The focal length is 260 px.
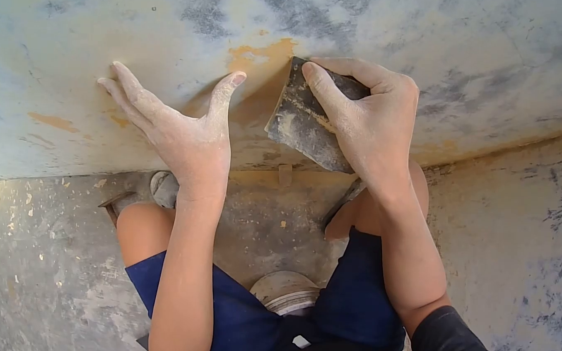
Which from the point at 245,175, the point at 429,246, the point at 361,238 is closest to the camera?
the point at 429,246

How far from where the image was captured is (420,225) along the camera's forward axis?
0.24m

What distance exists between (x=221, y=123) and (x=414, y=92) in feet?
0.62

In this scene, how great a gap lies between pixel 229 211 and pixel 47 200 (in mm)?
817

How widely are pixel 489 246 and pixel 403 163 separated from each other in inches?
22.00

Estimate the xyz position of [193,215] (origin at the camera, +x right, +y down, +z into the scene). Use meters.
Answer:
(-0.091, 0.041, 0.254)

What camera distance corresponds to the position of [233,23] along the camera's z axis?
0.18m

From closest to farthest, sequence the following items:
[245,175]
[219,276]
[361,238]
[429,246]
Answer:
1. [429,246]
2. [219,276]
3. [361,238]
4. [245,175]

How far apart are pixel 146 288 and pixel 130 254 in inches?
2.08

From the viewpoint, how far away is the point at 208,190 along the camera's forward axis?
25.3cm

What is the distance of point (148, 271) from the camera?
0.29 meters

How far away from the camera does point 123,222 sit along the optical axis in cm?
30.8

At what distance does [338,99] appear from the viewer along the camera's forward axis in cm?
20.1

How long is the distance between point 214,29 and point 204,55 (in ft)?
0.14

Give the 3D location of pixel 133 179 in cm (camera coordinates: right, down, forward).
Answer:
(-52.6, 0.3, 80.7)

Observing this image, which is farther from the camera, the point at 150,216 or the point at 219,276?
the point at 219,276

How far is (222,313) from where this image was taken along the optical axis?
32.5 cm

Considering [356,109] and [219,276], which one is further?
[219,276]

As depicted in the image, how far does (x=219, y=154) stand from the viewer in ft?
0.83

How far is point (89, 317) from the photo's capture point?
0.70 meters

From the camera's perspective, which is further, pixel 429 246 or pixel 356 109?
pixel 429 246

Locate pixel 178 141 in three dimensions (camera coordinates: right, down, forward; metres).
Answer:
(-0.096, -0.034, 0.225)

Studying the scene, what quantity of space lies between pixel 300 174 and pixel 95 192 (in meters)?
0.77
